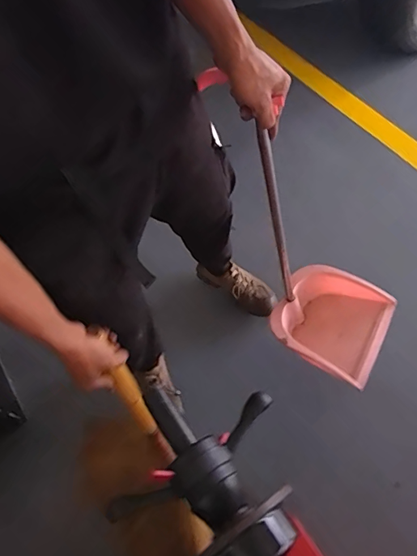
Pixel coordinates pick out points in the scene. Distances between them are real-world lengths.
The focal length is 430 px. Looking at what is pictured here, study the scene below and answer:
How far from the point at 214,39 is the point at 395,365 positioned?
1195 mm

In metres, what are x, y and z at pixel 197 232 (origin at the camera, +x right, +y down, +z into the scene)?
(-0.025, -0.102, 0.959)

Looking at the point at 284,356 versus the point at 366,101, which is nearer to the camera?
the point at 284,356

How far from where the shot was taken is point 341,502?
112.3 centimetres

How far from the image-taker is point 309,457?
1196 millimetres

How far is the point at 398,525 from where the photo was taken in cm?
109.9

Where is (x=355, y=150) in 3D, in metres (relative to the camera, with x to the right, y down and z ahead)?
(0.589, -0.509, 1.720)

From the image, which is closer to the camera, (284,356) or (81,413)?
(81,413)

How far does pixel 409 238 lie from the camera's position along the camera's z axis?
5.204 ft

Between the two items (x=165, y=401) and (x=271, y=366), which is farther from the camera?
(x=271, y=366)

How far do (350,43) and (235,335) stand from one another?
1.420m

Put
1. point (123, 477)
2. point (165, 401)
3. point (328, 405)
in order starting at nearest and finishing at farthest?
point (165, 401) → point (123, 477) → point (328, 405)

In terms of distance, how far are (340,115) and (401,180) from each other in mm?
378

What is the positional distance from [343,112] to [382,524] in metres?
1.487

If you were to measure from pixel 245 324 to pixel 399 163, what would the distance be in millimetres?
914

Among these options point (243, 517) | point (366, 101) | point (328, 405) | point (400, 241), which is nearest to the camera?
point (243, 517)

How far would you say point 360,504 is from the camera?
3.699ft

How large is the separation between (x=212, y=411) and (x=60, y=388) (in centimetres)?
45.6

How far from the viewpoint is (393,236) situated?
159.7 cm

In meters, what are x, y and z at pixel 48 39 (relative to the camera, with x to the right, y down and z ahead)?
(-0.100, -0.149, 0.268)

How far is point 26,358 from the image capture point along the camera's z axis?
4.539ft

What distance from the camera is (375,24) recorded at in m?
1.769

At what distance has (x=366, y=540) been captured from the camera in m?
1.067
